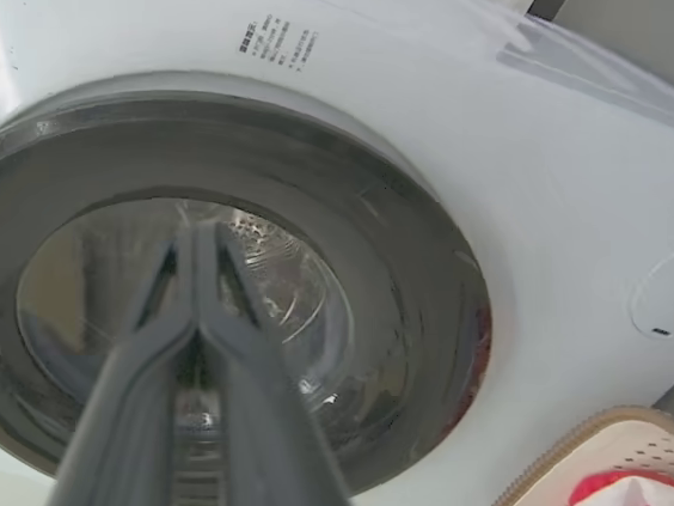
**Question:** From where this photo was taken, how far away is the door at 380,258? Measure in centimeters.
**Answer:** In camera coordinates, the door at 380,258 has a depth of 44.3 centimeters.

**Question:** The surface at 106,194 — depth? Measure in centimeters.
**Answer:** Looking through the camera, the surface at 106,194 is about 40.1 centimeters away.

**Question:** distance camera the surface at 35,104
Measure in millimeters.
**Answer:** The camera is separated from the surface at 35,104 by 381 millimeters.

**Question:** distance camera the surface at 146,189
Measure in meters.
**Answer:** From where the picture was taken, the surface at 146,189 is about 0.401 meters away.

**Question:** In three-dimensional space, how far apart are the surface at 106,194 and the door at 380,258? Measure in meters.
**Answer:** distance from the surface at 106,194 to the door at 380,258 is roughly 0.203 meters

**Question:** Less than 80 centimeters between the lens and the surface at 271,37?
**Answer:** yes

